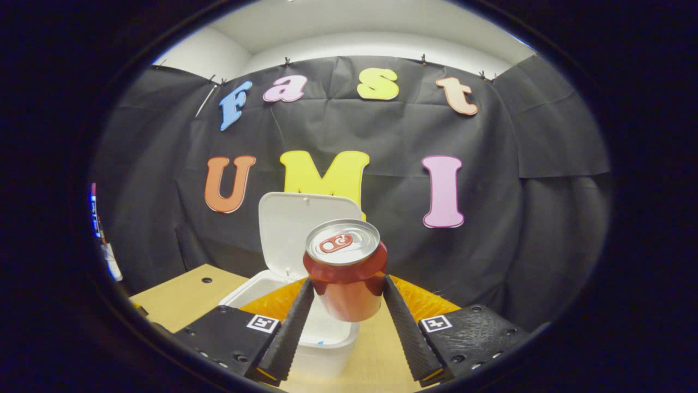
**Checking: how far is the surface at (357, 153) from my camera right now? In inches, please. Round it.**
25 in

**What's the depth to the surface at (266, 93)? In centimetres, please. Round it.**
67 cm

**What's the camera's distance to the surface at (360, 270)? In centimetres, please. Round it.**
10 cm

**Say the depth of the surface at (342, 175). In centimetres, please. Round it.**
64 cm

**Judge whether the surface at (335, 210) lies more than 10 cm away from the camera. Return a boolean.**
true

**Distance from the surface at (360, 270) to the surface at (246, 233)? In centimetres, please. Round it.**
74 cm

